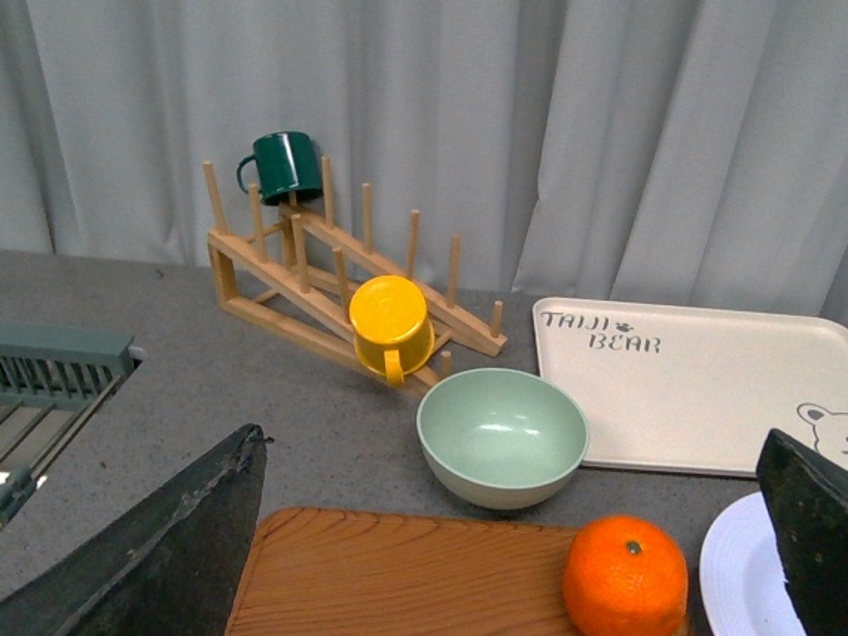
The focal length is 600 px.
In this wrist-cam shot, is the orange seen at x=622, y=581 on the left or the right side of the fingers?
Right

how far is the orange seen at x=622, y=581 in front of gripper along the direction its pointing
14.6 centimetres

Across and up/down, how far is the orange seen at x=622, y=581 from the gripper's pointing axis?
Right: 8.9 centimetres, then down: 22.5 centimetres

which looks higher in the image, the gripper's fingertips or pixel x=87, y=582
The gripper's fingertips

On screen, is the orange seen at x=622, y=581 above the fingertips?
No

